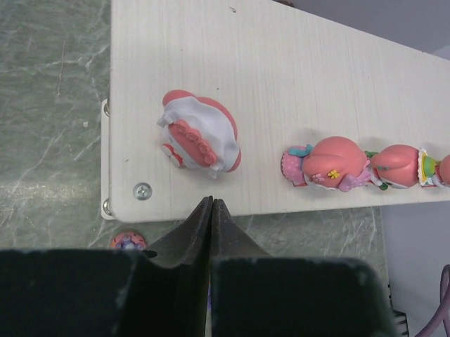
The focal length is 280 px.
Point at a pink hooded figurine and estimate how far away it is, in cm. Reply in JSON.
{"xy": [333, 165], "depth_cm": 18.7}
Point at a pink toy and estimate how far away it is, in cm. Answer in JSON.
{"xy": [199, 128], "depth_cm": 14.5}
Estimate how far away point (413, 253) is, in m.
0.756
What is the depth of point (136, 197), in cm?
17.9
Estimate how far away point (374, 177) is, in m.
0.254
